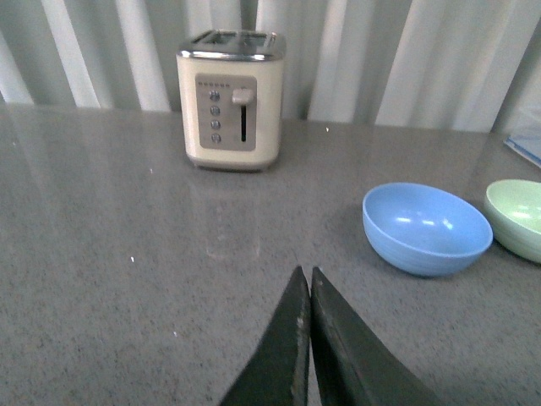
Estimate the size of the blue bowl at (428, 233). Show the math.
True span ≈ 12.3 cm
Edges: (362, 208), (482, 252)
Span in the image = √((482 - 362)² + (252 - 208)²) = 128 px
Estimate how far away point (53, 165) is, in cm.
54.8
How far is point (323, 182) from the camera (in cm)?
52.8
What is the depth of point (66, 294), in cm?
32.2
